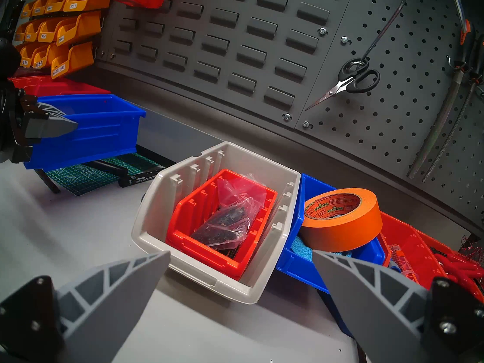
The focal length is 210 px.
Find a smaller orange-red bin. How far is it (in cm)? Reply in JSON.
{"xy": [200, 205], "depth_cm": 27.8}
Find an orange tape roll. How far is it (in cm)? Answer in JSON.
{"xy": [343, 218], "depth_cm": 24.1}
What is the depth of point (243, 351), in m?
0.230
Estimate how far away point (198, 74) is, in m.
0.388
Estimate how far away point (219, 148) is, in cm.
35.0
